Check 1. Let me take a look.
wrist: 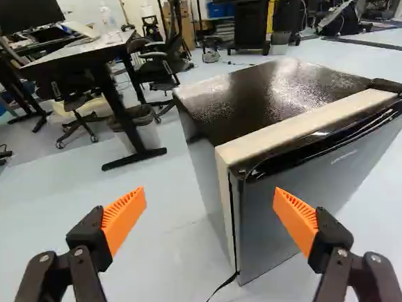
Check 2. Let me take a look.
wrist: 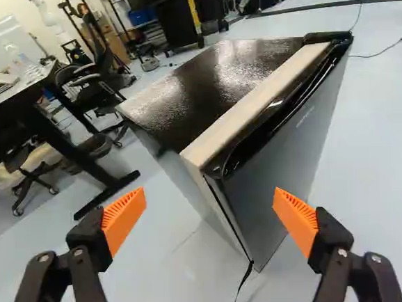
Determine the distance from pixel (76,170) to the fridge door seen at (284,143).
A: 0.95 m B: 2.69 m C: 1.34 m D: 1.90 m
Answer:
C
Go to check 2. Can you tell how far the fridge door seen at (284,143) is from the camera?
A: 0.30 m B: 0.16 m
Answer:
A
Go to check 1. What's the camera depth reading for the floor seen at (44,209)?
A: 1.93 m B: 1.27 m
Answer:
B
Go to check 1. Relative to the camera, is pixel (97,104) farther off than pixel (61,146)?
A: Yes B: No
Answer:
A
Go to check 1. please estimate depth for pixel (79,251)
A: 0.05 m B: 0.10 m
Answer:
B
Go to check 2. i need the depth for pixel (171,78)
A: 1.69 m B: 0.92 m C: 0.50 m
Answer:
C
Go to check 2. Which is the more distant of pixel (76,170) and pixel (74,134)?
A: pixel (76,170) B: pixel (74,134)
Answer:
B
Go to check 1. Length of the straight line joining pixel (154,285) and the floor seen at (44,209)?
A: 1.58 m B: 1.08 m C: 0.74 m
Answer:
B
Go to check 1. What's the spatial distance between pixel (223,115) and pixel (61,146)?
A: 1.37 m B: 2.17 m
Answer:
B
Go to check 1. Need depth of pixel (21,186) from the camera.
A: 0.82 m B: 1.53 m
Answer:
B
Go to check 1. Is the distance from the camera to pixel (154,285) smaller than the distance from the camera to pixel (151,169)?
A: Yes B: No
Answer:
A
